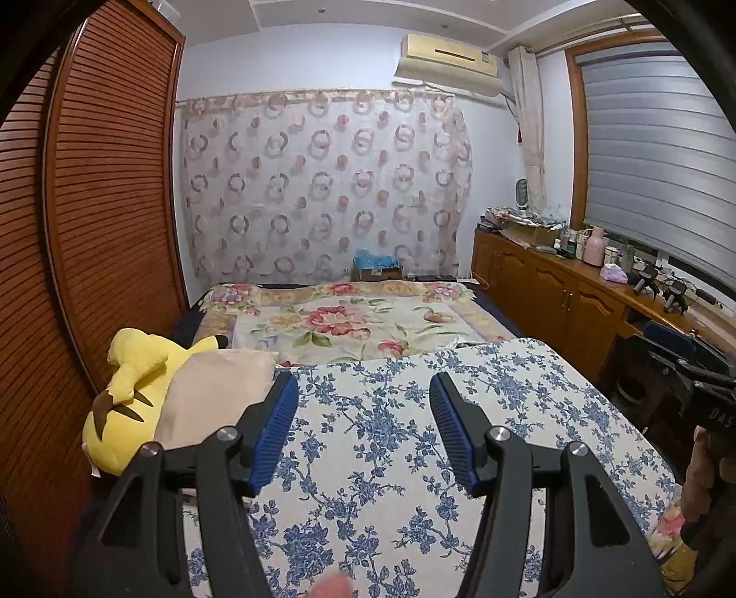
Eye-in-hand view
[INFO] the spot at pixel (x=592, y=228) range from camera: 1377 millimetres
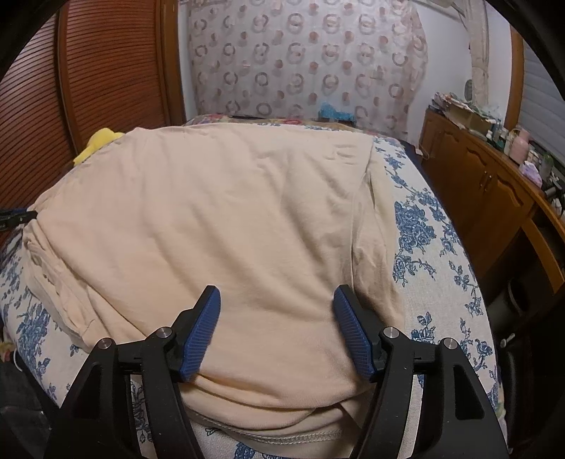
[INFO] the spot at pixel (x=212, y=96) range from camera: 1890 millimetres
